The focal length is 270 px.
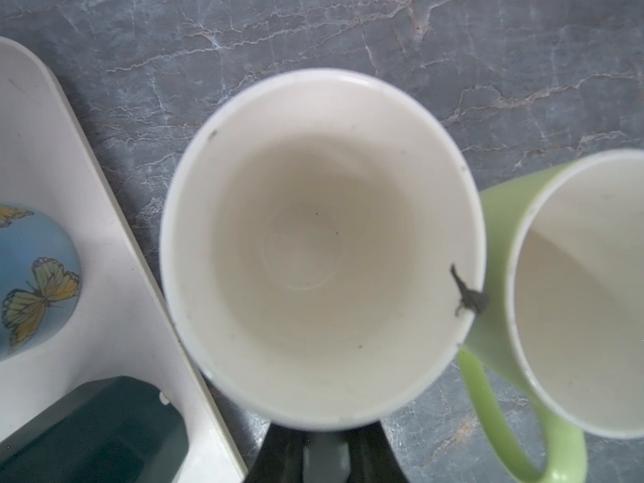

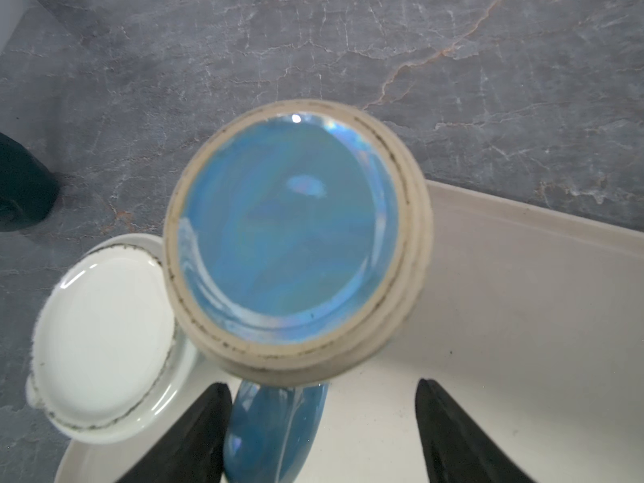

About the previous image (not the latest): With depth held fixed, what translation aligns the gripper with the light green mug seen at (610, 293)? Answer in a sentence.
You point straight at the light green mug seen at (610, 293) after moving 121 mm right and 19 mm up.
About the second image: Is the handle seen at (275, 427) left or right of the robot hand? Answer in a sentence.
For alignment with the handle seen at (275, 427), the direction of travel is left.
